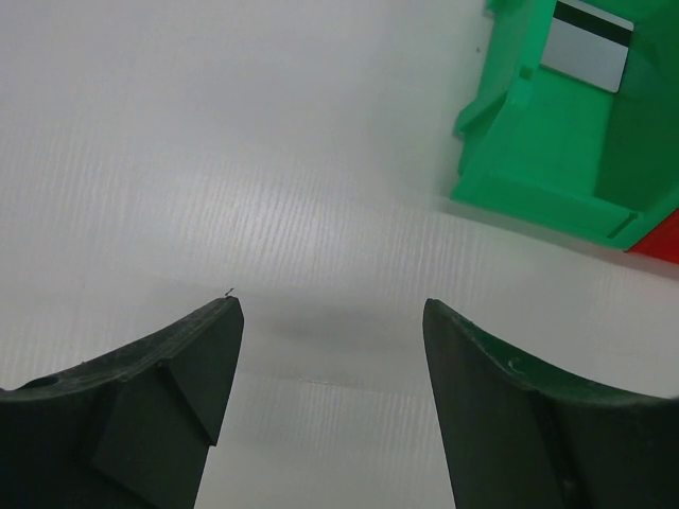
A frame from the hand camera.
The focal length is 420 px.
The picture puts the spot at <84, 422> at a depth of 61 mm.
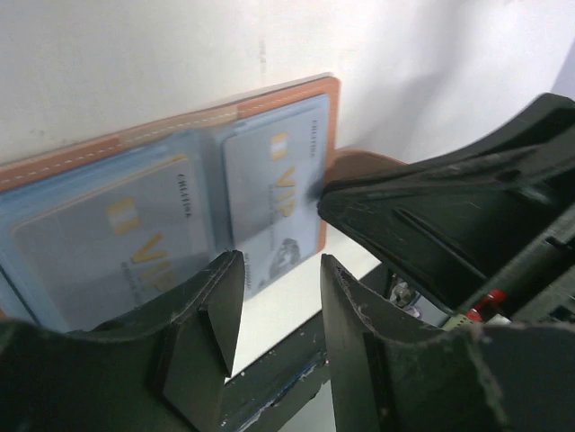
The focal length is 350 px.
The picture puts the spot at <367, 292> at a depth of 97 mm.
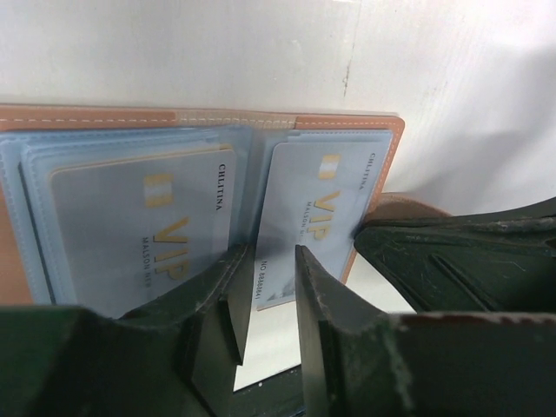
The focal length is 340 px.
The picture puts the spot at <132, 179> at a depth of 103 mm.
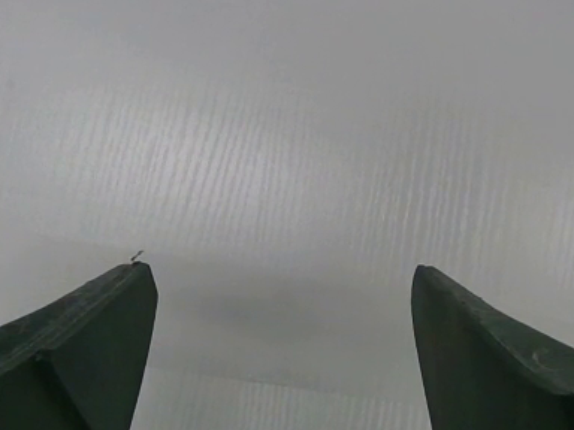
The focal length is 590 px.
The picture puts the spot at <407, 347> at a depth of 268 mm.
